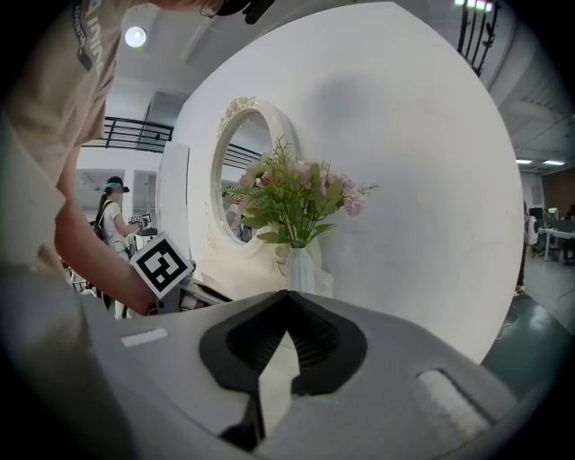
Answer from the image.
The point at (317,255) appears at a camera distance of 32.3 centimeters.
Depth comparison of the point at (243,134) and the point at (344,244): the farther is the point at (243,134).
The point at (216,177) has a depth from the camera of 63.1 centimeters.
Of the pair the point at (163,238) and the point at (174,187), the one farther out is the point at (174,187).
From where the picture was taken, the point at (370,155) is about 25.9 centimeters away.
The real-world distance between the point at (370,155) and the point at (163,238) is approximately 41.0 centimeters.
